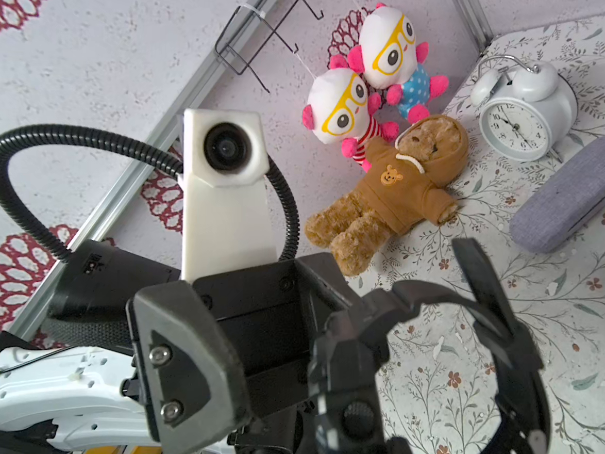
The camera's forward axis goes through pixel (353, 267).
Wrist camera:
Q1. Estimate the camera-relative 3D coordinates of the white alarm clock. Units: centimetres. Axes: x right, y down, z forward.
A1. (20.6, -18.0, 41.7)

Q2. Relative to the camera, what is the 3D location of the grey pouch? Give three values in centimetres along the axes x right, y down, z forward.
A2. (27.6, -9.6, 38.7)

